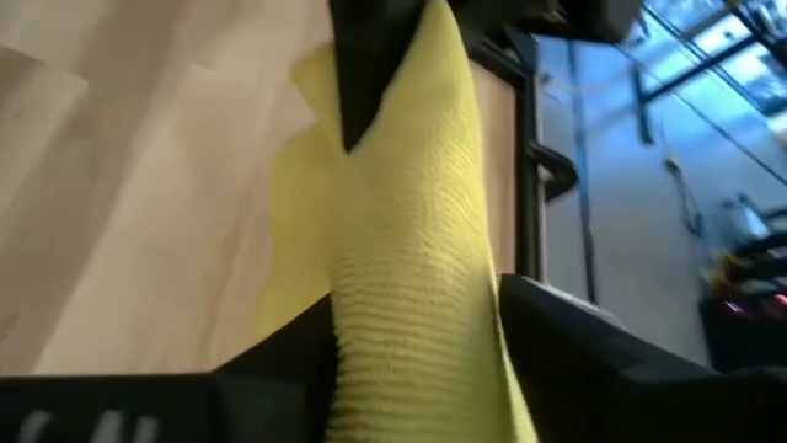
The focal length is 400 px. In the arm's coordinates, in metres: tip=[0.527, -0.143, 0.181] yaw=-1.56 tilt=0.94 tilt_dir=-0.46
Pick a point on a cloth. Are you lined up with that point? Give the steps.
Cloth: at (406, 283)
Going straight down, the gripper lands at: (438, 291)
Error right in the image ~ -0.021 m
Error up in the image ~ -0.006 m
Image right, in the arm's axes = (cos(yaw), sin(yaw)) = (cos(-1.56), sin(-1.56)) = (0.011, -1.000)
Image up, in the arm's axes = (-sin(yaw), cos(yaw)) = (1.000, 0.011)
Move = error right * image right + error up * image up = -0.021 * (0.011, -1.000) + (-0.006) * (1.000, 0.011) = (-0.006, 0.021) m
New position = tip + move = (0.527, -0.143) + (-0.006, 0.021) = (0.521, -0.122) m
Distance to move = sqrt((-0.006)**2 + 0.021**2) = 0.022 m
Lined up (within 0.02 m)? 0.022 >= 0.02, so no
